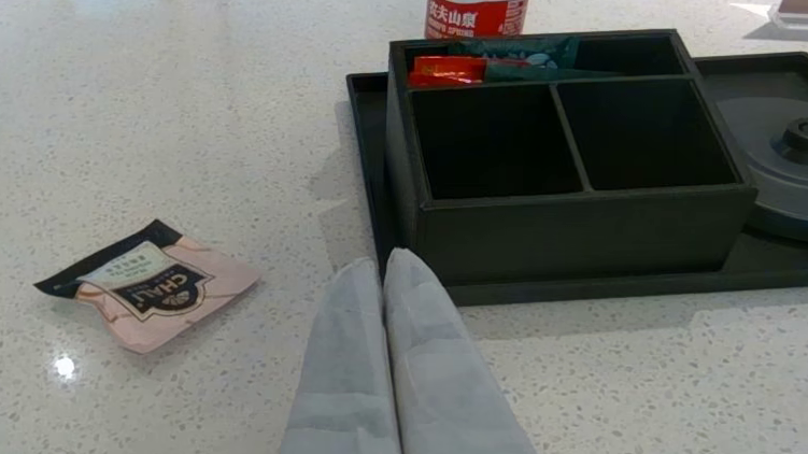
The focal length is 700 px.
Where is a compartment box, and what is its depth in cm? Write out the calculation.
Pixel: (570, 179)
Endpoints: (566, 80), (575, 276)
Apparent span = sqrt((575 - 566)^2 + (276 - 80)^2) = 196 px
Physical span ≈ 9.9 cm
Depth = focal length * physical span / apparent span = 700 * 9.9 / 196 = 35.4 cm
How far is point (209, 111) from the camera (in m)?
0.52
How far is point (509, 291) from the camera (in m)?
0.36
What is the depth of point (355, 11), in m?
0.63
